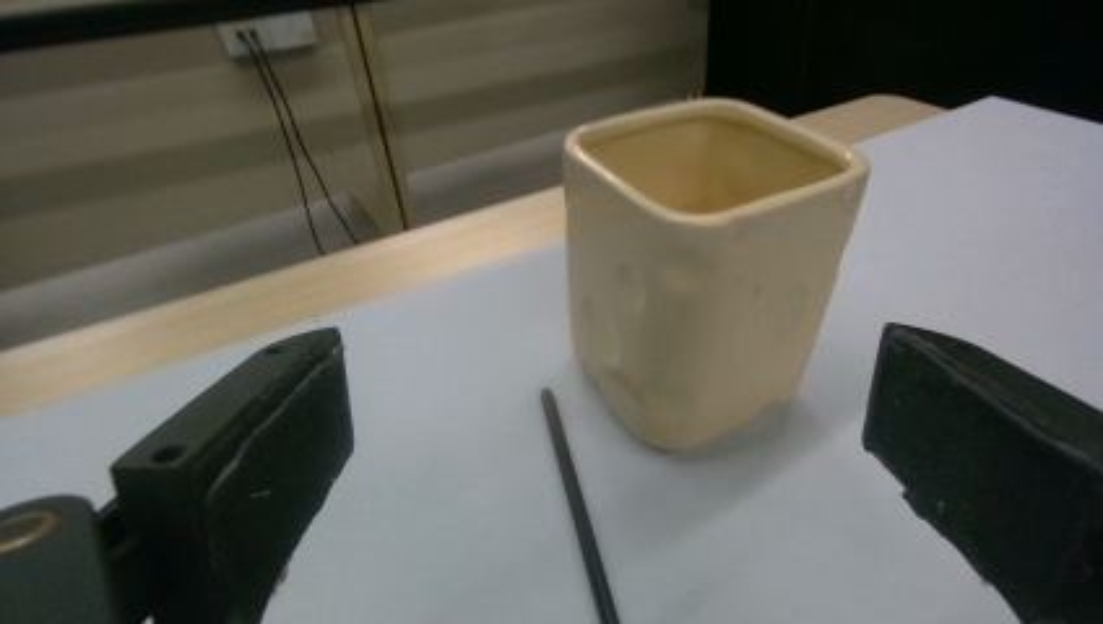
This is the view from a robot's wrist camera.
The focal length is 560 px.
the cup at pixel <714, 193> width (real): 96 millimetres
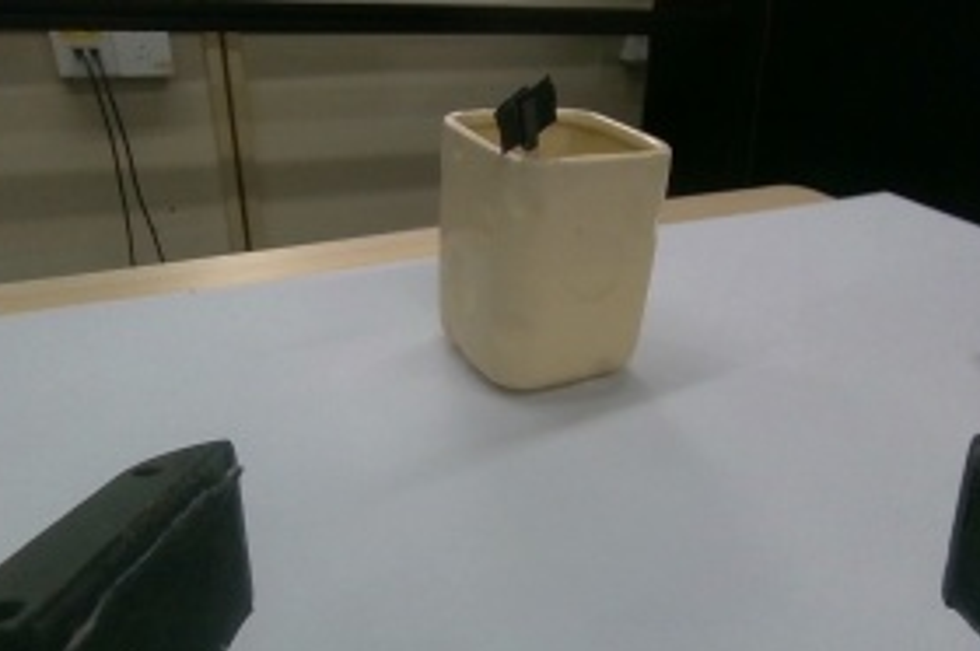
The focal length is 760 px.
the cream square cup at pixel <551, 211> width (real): 94 millimetres
